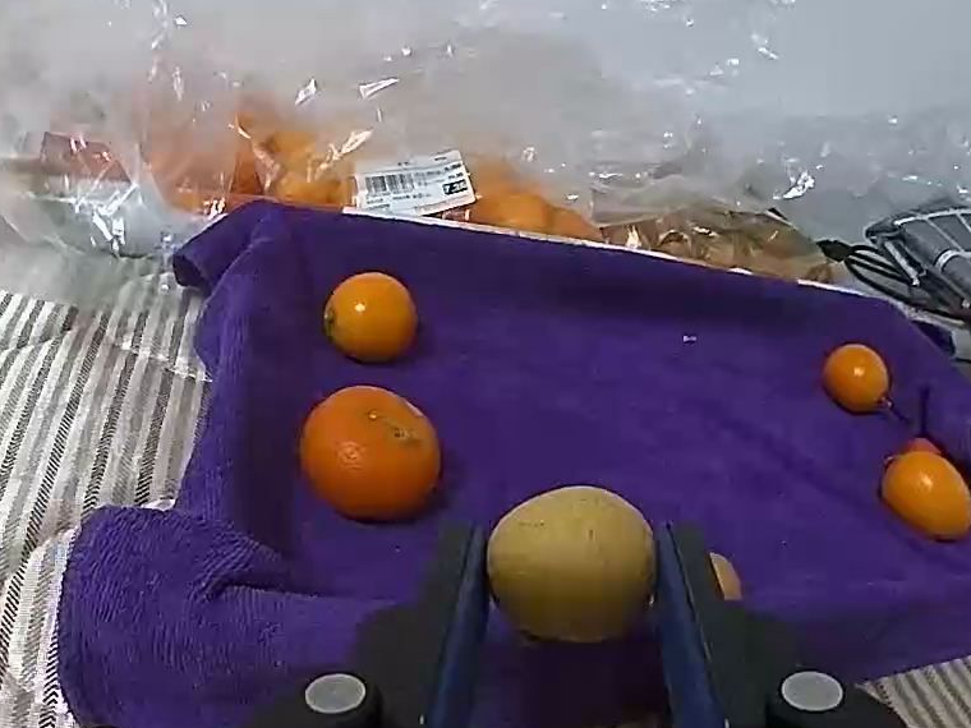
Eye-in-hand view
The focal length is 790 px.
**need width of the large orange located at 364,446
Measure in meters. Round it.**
0.04 meters

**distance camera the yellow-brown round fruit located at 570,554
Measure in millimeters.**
109 millimeters

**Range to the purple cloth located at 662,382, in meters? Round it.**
0.34 meters

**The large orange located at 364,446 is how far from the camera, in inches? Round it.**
8 inches

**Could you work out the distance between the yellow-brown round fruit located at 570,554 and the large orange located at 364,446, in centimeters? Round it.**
12 centimeters

